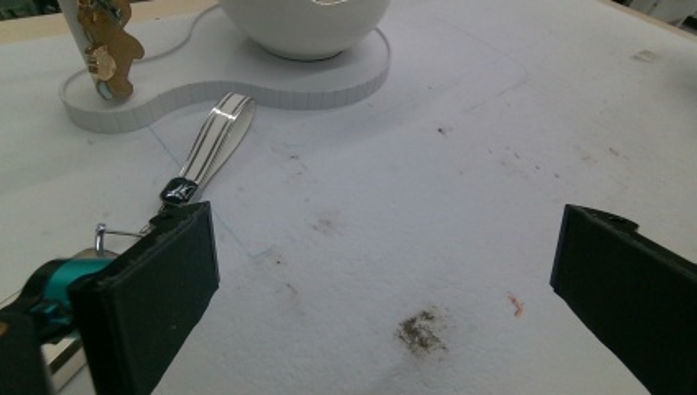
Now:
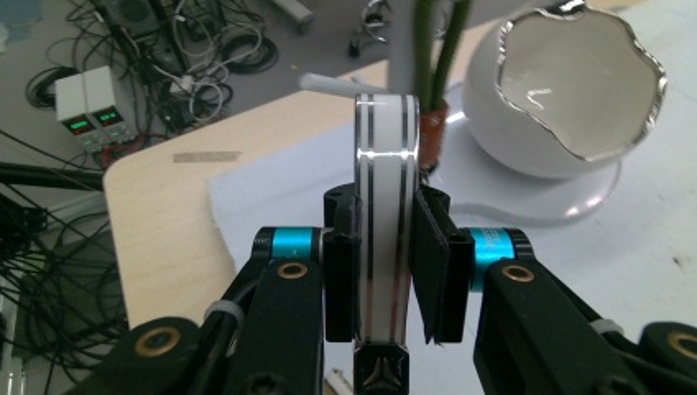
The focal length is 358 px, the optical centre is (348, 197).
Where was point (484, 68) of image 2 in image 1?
out of view
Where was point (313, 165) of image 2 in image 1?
[35, 60]
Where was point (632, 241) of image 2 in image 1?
[401, 117]
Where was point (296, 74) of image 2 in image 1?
hidden
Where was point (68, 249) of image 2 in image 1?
out of view
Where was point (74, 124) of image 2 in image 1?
out of view
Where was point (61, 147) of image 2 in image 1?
out of view
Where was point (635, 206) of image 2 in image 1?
[406, 93]
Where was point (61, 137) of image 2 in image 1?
out of view
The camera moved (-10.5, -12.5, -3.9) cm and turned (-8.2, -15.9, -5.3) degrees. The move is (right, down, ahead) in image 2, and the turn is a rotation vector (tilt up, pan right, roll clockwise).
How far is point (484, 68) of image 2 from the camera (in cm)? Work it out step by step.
In image 1: out of view, so can't triangulate
Estimated depth ≈ 25.2 cm
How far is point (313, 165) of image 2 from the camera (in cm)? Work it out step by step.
In image 1: (35, 60)
Lens distortion: small
Without the rotation = (35, 60) rotated by (8.2, 15.9, 5.3) degrees = (179, 6)
Shift in y = 6 - 165 = -159 px
Pixels from centre = 6 - 197 = -191 px
Depth = (focal length · move down - pixels from centre · move ahead) / shift = (358 · (-12.5) - (-191) · (-3.9)) / (-159) = (-4475 - 744.9) / (-159) = -5219.9 / (-159) = 32.8 cm
